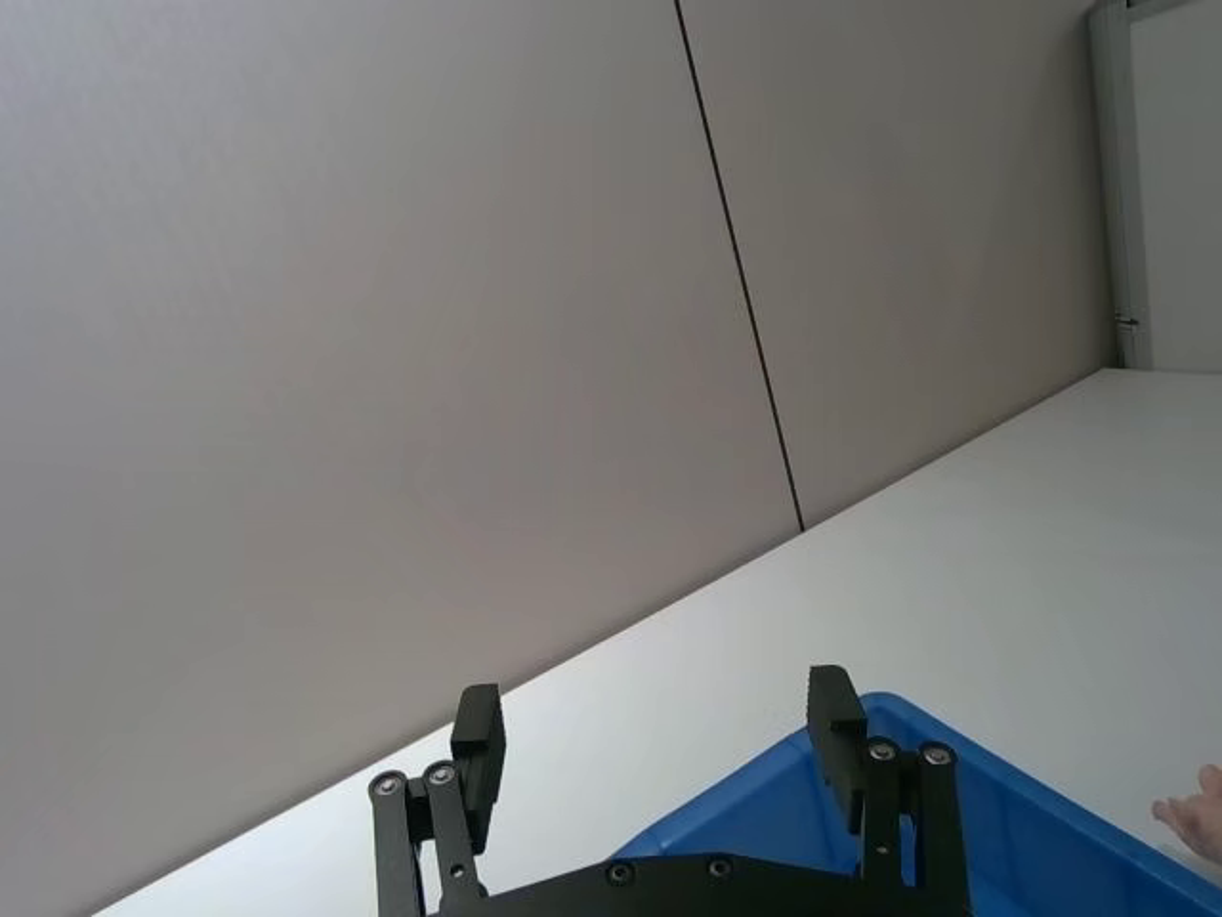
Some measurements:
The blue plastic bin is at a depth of 277 mm.
